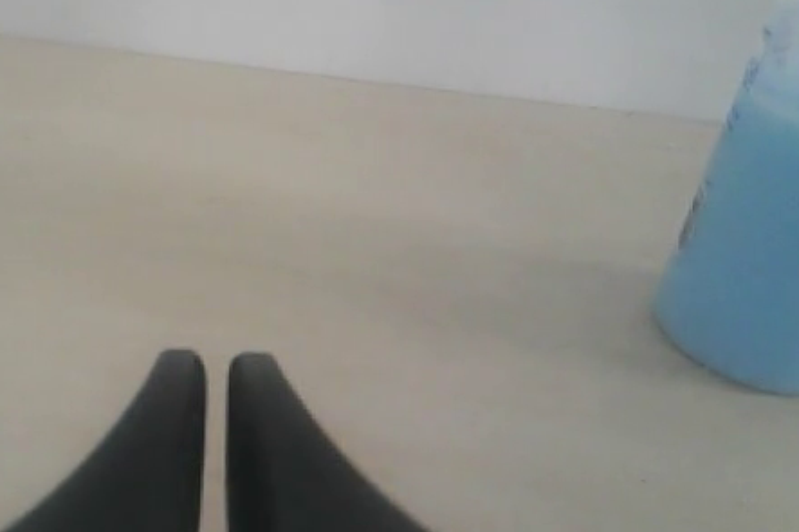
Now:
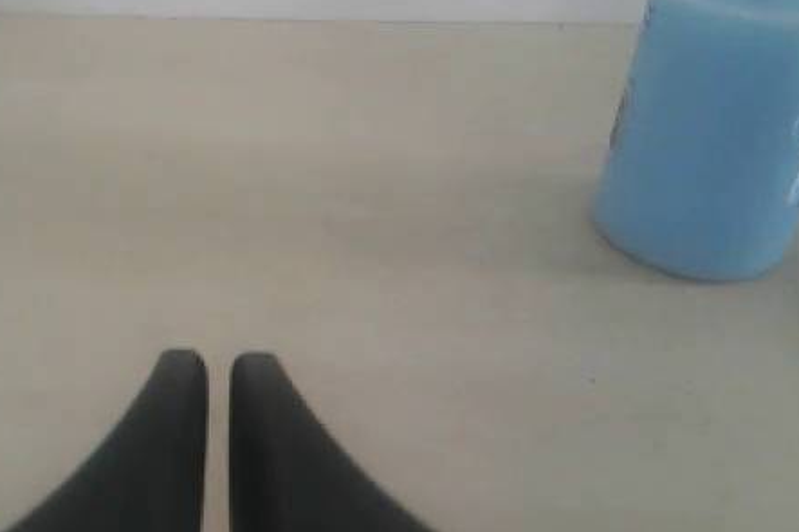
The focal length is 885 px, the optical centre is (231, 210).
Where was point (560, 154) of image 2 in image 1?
[623, 244]
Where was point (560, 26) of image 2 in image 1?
[630, 114]
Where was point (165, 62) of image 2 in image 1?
[233, 107]
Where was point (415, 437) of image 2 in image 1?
[459, 517]
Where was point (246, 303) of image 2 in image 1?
[296, 359]
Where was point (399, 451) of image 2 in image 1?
[441, 530]
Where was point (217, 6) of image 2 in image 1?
[289, 58]
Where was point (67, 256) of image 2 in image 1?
[124, 290]
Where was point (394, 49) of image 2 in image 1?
[461, 120]
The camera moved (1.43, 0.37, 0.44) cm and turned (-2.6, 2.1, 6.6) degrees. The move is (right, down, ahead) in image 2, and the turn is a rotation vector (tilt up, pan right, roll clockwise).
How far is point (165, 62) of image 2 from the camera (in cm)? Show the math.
In image 1: (233, 107)
Lens distortion: small
Without the rotation = (233, 107) rotated by (2.6, -2.1, -6.6) degrees = (186, 68)
Disparity in x = 186 - 165 = 21 px
Pixels from centre = 186 - 231 = -45 px
Depth = (focal length * move right - pixels from centre * move ahead) / disparity = (885 * 1.43 - (-45) * 0.44) / 21 = (1265.55 - (-19.8)) / 21 = 1285.35 / 21 = 61.2 cm
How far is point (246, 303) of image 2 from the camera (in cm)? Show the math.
In image 1: (296, 359)
Lens distortion: small
Without the rotation = (296, 359) rotated by (2.6, -2.1, -6.6) degrees = (277, 311)
Disparity in x = 277 - 246 = 31 px
Pixels from centre = 277 - 231 = 46 px
Depth = (focal length * move right - pixels from centre * move ahead) / disparity = (885 * 1.43 - 46 * 0.44) / 31 = (1265.55 - 20.24) / 31 = 1245.31 / 31 = 40.2 cm
